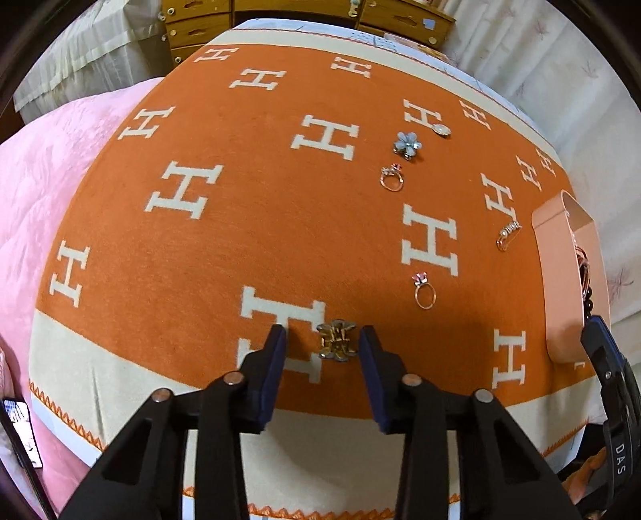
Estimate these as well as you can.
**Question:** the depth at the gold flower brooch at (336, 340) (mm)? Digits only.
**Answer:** 124

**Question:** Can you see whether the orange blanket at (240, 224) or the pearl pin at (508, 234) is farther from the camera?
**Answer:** pearl pin

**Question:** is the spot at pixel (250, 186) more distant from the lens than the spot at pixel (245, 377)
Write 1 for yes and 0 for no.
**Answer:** 1

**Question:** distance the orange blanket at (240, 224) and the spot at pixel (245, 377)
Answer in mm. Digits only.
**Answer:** 93

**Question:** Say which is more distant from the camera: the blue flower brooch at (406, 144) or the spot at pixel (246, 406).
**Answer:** blue flower brooch at (406, 144)

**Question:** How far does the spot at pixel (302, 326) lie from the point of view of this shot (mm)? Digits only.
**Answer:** 128

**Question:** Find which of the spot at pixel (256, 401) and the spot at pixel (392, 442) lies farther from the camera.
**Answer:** spot at pixel (392, 442)

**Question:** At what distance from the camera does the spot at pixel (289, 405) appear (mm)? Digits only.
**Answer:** 113

